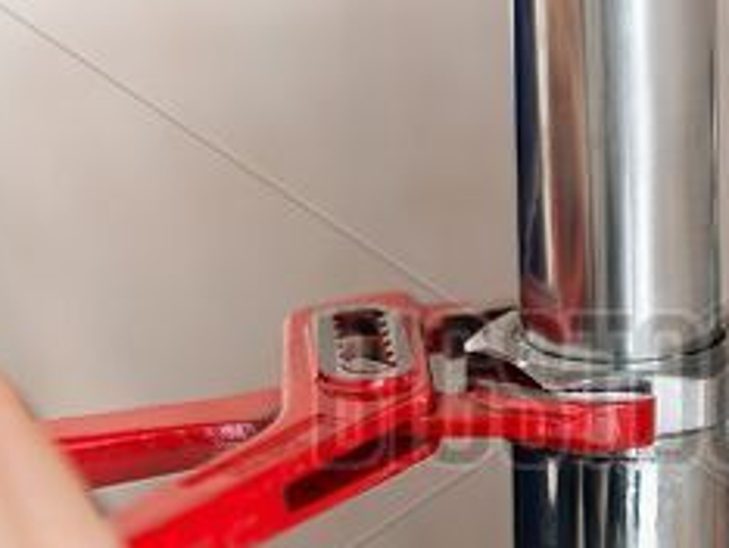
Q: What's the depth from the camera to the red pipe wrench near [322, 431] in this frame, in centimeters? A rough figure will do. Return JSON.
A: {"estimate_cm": 45}
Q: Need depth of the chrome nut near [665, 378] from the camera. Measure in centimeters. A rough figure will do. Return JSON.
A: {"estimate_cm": 48}
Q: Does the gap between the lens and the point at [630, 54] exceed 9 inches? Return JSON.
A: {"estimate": true}
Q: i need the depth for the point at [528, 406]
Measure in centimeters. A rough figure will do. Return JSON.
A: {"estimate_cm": 48}
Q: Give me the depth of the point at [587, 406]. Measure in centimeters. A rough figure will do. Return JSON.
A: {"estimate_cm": 48}
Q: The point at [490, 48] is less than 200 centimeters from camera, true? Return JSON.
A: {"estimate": true}
